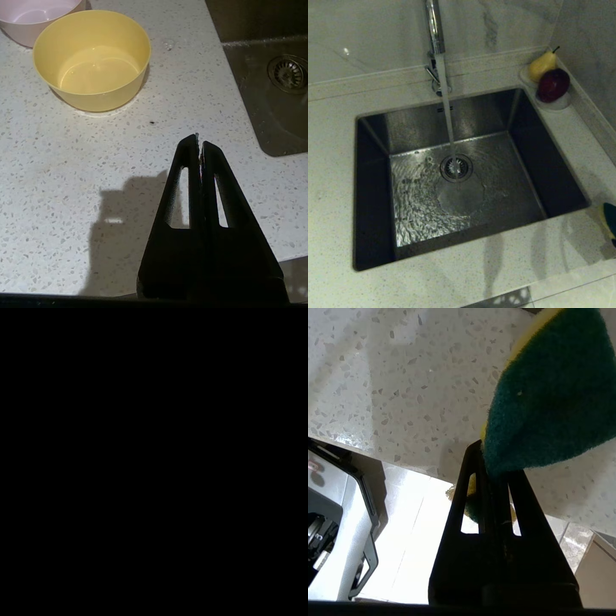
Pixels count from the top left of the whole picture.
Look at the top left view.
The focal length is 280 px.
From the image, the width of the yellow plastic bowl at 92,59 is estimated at 121 mm.
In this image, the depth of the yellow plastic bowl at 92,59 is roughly 338 mm.
